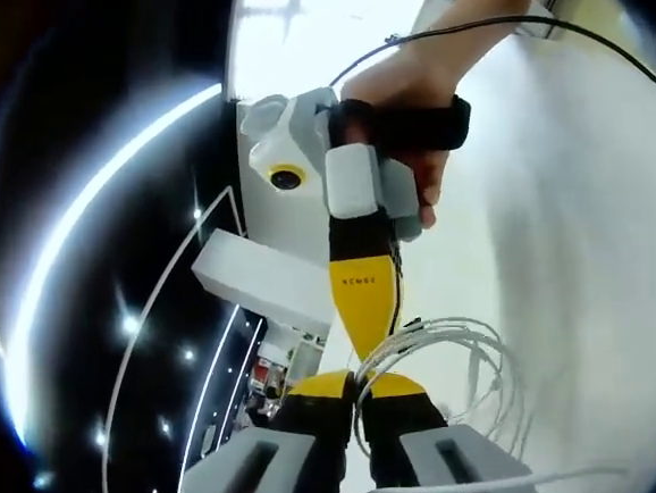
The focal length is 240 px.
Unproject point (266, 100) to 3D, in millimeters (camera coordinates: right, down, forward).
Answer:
(-48, -107, 150)

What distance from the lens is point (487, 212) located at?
163mm

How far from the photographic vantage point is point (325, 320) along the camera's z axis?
2.552m

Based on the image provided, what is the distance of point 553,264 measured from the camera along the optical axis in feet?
0.262

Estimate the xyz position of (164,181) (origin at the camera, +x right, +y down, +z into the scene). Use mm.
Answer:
(-1734, -698, 2022)

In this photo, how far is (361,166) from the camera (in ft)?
0.318

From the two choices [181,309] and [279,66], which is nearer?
[279,66]

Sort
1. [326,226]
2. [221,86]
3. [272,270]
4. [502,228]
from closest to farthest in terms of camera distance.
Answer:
[502,228], [221,86], [272,270], [326,226]

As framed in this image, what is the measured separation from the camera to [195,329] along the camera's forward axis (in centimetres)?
340.3

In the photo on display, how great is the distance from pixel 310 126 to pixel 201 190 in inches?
121.37

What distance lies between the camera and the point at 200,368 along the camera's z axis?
11.821 ft

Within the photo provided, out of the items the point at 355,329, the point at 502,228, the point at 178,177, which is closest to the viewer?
the point at 355,329

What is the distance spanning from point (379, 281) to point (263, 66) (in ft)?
8.856

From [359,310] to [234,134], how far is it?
130.62 inches

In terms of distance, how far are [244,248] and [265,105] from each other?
3.005 meters

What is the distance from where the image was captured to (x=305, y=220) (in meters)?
3.483

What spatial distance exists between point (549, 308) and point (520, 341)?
24 millimetres

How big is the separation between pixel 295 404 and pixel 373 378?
3.4cm

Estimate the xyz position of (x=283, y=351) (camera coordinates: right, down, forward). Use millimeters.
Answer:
(-975, 2172, 4628)

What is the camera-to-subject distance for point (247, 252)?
2943 mm

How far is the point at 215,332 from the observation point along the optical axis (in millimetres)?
3988

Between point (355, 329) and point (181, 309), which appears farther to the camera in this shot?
point (181, 309)

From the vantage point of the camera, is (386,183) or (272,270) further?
(272,270)
